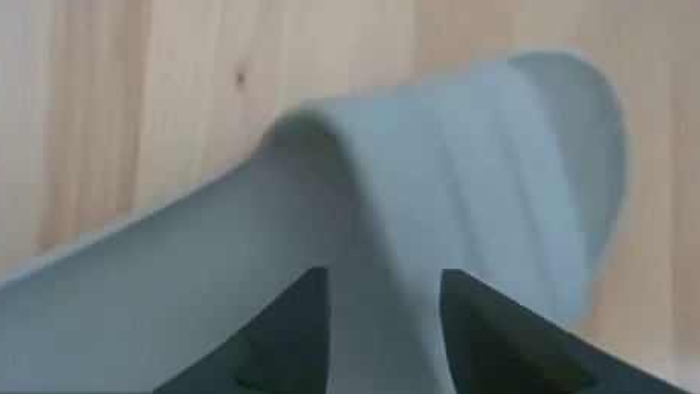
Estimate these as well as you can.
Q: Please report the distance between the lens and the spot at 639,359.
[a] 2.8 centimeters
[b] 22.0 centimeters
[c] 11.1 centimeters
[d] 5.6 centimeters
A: b
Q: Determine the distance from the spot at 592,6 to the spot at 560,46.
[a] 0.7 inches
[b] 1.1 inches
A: b
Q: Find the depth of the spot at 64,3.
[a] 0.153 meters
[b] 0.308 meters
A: a
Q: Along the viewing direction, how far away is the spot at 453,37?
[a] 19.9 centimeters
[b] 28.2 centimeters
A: a
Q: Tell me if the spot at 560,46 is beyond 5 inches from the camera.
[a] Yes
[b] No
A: a
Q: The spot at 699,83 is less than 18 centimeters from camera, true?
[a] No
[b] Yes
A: a
